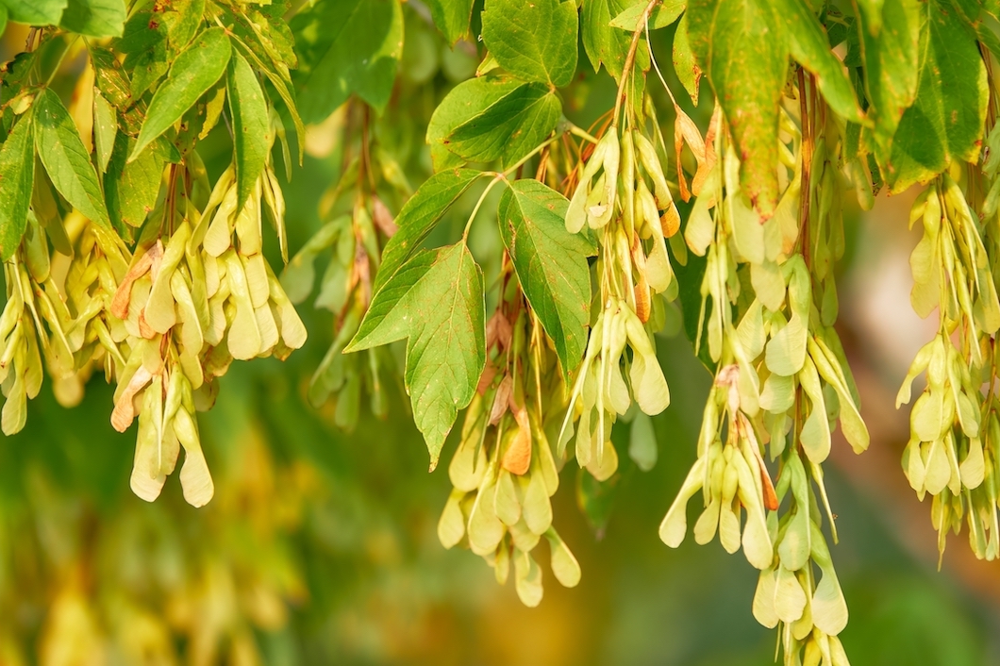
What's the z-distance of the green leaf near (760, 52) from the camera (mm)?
Estimated at 441 mm.
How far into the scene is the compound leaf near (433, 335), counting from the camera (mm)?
Maybe 519 mm.
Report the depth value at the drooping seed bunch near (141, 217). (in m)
0.513 m.
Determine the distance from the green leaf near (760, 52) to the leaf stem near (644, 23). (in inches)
Roughly 2.5 in in a straight line.
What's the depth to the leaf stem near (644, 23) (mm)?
493 mm, roughly.
